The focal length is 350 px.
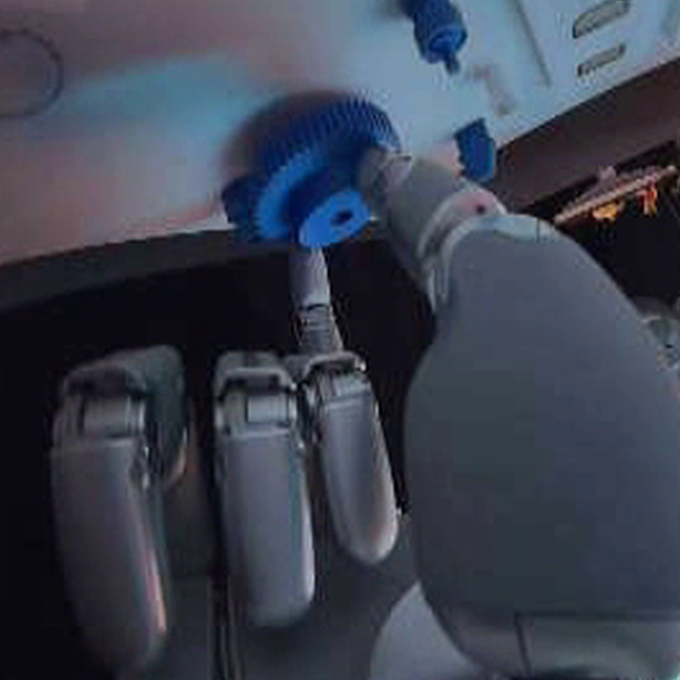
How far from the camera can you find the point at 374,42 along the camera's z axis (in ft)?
0.293

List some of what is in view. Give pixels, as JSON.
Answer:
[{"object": "gear", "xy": [308, 182]}]

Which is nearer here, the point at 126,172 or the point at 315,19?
the point at 315,19

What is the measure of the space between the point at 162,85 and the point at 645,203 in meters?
1.875

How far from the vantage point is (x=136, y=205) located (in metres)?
0.124

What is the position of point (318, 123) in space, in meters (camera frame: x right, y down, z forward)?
(-0.009, -0.057, 0.106)

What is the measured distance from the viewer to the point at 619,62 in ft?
0.371

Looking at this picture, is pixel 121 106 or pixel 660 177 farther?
pixel 660 177

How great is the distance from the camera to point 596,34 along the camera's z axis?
90 mm

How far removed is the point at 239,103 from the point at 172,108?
2.1cm

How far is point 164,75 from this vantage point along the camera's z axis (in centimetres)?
7.3

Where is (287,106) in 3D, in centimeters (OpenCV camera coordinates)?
(-2.0, -6.3, 10.6)

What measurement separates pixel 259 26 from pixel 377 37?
0.037 metres

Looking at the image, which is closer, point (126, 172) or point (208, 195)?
point (126, 172)

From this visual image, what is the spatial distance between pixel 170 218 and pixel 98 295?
8.0 centimetres

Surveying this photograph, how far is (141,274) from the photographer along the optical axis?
19.9 centimetres

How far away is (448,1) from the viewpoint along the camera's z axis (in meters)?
0.071

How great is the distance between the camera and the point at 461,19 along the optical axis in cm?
7.2
